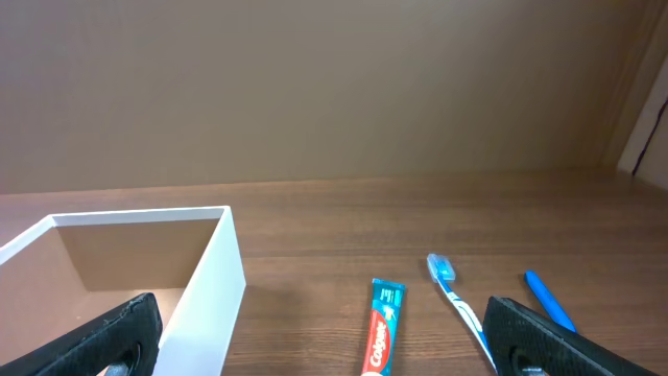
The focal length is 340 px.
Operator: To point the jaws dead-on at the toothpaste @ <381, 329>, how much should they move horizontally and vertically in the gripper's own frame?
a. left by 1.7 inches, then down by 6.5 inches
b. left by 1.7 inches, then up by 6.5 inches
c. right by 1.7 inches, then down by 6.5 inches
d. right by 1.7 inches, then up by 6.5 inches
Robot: c. right by 1.7 inches, then down by 6.5 inches
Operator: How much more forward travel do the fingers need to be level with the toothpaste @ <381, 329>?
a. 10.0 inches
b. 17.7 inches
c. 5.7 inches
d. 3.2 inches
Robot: c. 5.7 inches
